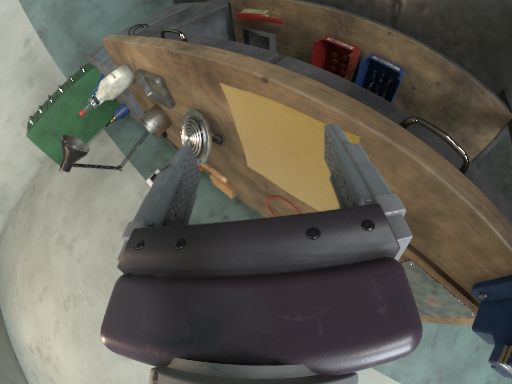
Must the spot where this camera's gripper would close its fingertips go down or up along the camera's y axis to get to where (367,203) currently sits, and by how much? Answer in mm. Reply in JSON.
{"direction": "down", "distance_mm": 35}

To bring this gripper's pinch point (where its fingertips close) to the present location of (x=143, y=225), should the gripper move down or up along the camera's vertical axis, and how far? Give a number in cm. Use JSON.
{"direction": "down", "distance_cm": 4.6}

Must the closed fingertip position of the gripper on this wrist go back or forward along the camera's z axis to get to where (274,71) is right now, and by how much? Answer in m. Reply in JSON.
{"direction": "forward", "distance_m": 0.105}

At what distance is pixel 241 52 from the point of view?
1.282 ft

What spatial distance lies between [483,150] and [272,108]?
89.7 centimetres

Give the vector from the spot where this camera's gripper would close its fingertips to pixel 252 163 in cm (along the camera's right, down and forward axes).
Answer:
(-1.0, -3.6, 34.2)

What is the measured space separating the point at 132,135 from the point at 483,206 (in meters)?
1.441

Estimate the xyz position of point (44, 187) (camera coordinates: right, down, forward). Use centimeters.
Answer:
(-158.2, -3.4, 103.3)

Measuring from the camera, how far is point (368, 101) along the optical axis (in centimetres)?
29.7

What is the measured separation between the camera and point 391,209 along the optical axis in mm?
71

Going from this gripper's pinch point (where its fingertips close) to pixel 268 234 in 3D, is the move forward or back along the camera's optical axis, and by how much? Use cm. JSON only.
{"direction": "back", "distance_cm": 8.6}

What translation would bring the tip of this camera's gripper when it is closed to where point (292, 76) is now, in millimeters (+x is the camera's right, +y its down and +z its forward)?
(46, -121, 97)

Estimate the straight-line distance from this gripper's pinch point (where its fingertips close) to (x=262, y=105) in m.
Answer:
0.179

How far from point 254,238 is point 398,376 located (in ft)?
3.230

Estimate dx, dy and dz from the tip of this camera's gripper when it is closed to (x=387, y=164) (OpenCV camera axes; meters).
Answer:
(0.153, -0.002, 0.066)

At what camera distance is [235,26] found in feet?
2.964

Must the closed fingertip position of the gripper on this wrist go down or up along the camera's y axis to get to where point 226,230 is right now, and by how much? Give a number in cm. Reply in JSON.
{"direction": "down", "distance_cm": 4.2}

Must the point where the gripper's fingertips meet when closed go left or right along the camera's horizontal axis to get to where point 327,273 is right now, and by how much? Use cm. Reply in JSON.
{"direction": "right", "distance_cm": 1.7}

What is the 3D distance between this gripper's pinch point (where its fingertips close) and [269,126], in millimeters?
197

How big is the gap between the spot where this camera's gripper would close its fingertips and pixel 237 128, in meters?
0.279
